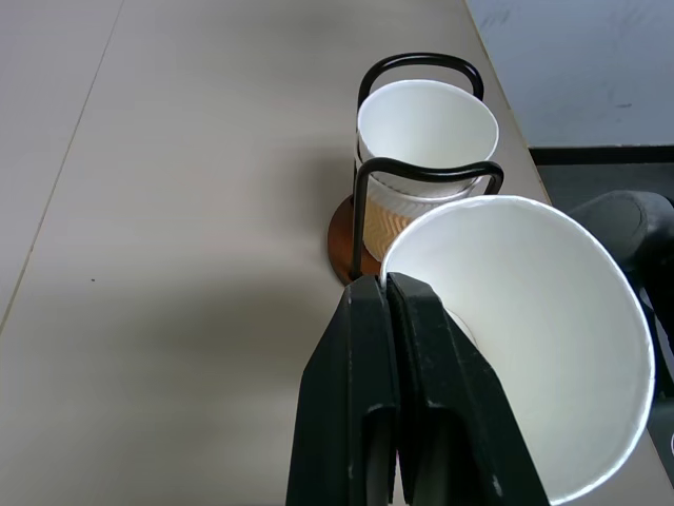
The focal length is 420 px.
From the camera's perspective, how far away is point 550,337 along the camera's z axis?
0.126 metres

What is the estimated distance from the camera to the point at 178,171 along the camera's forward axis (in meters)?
0.344

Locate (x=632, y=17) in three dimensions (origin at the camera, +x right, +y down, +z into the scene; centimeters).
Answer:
(64.3, -52.8, 90.8)

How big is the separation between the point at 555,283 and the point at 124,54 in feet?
1.551

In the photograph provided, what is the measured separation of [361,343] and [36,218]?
0.351 meters

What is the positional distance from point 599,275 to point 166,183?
316 mm

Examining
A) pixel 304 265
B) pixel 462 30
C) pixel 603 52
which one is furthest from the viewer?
pixel 603 52

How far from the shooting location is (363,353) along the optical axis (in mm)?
65

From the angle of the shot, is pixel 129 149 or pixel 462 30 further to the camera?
pixel 462 30

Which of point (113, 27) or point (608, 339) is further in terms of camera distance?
point (113, 27)

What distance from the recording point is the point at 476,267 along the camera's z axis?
0.135m

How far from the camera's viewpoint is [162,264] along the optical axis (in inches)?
11.80

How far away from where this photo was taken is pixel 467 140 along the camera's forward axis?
246 mm

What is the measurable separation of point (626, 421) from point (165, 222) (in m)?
0.306

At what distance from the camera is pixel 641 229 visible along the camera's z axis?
44.1cm

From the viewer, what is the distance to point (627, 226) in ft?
1.468

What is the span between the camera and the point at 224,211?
0.323 m

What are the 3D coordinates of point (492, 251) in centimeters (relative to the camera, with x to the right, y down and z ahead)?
(4.6, -0.1, 12.6)

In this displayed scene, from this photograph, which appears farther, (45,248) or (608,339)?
(45,248)

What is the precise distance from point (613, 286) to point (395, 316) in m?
0.069

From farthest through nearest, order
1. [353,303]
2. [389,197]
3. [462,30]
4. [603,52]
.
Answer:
[603,52]
[462,30]
[389,197]
[353,303]

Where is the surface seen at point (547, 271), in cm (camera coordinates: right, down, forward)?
(6.0, 0.5, 12.0)

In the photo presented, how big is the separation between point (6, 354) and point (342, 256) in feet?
0.758
